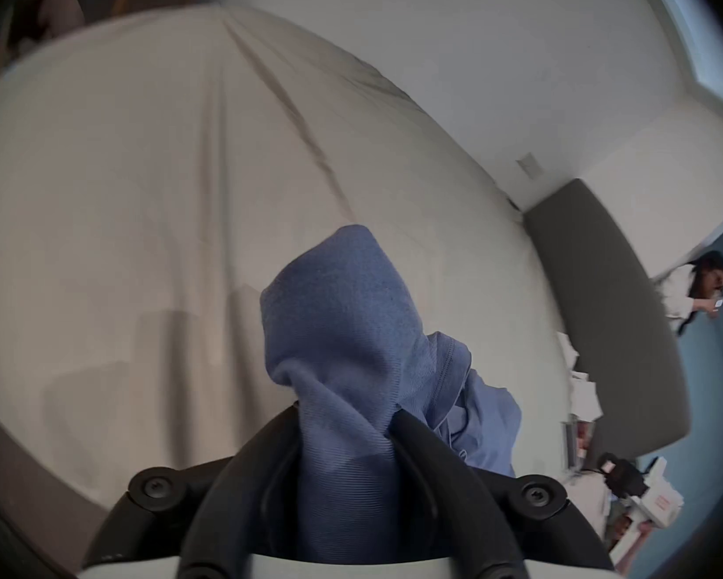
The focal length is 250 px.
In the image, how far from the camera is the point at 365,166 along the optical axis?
390 mm

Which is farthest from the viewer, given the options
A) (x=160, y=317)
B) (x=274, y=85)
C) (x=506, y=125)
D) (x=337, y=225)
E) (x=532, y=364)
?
(x=506, y=125)

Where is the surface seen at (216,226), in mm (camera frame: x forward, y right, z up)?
(193, -129, 55)

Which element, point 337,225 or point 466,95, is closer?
point 337,225

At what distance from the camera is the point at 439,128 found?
1028mm

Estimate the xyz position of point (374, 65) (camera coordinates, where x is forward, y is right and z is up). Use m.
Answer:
(0.888, 0.073, 1.082)

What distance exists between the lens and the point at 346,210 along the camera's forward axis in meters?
0.31

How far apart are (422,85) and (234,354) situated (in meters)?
1.36

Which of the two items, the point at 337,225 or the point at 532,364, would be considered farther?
the point at 532,364

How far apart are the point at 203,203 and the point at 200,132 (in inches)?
4.59

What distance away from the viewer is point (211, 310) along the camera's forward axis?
167mm

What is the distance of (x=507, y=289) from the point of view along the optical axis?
0.55m

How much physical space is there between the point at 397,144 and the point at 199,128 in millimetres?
452

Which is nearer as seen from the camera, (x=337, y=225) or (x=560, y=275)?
(x=337, y=225)

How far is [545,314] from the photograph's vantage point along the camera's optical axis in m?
0.71

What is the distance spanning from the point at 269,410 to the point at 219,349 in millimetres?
58

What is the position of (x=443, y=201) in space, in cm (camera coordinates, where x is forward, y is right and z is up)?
(52.9, 18.8, 20.0)

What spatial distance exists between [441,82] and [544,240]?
41.55 inches

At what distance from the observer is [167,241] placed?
0.16 metres

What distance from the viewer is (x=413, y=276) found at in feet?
1.08

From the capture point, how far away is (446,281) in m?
0.38

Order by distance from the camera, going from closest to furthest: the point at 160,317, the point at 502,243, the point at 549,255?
1. the point at 160,317
2. the point at 502,243
3. the point at 549,255

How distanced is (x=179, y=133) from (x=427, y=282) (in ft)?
1.23
